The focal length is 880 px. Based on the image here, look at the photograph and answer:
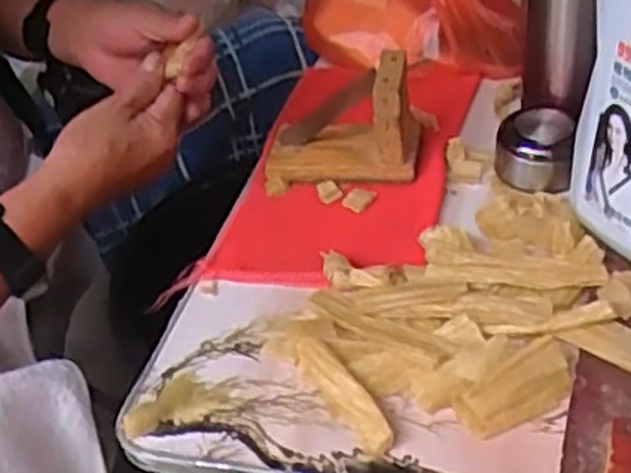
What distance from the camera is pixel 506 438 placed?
0.456m

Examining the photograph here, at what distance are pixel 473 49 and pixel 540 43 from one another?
0.406 feet

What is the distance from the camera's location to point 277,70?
2.988ft

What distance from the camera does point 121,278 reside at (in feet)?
2.989

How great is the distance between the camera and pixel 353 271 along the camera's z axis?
21.84 inches

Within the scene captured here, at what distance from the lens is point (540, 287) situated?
20.55 inches

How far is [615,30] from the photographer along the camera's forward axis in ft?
1.499

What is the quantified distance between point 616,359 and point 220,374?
0.227 meters

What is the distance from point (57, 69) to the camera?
2.546 ft

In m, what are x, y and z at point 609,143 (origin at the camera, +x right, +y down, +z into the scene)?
(0.167, -0.053, 0.492)

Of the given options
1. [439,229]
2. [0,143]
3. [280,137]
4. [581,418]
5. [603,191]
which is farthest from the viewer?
[0,143]

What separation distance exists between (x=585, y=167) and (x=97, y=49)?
1.278 ft

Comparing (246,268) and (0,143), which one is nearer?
(246,268)

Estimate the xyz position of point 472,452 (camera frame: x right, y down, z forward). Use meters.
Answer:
(0.081, 0.112, 0.451)

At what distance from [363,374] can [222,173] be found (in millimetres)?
467

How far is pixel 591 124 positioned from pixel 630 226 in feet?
0.209

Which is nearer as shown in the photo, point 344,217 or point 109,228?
point 344,217

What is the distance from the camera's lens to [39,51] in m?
0.760

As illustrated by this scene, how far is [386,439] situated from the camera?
457 millimetres

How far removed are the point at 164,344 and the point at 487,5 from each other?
0.393 meters

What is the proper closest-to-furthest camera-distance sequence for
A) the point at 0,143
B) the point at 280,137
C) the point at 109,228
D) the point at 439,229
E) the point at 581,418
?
the point at 581,418
the point at 439,229
the point at 280,137
the point at 0,143
the point at 109,228

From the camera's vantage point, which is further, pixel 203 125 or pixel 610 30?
pixel 203 125

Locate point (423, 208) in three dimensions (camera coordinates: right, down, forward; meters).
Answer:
(0.076, -0.019, 0.614)
